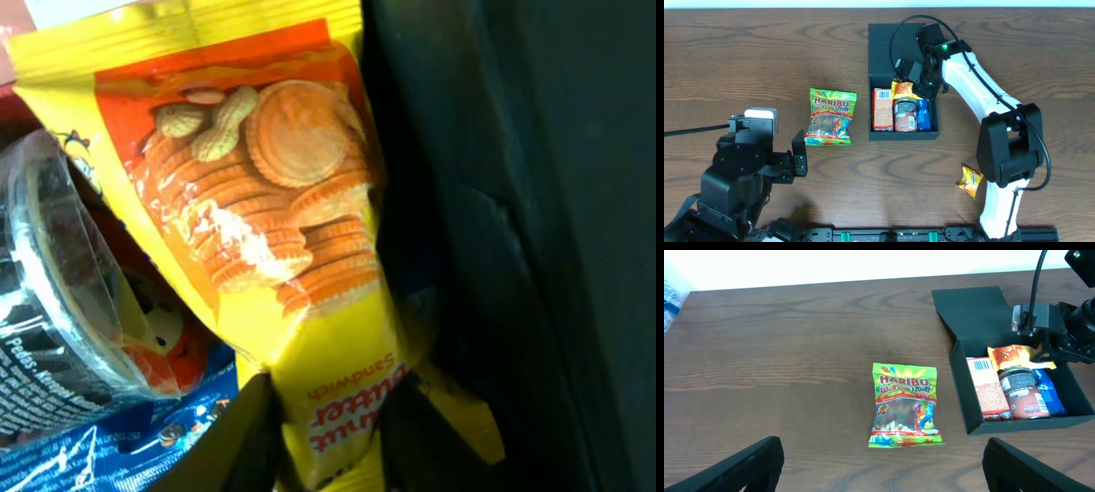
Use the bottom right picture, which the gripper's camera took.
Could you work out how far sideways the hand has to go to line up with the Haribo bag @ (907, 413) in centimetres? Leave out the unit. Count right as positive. 5.2
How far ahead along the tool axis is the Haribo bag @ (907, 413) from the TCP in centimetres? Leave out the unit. 27.6
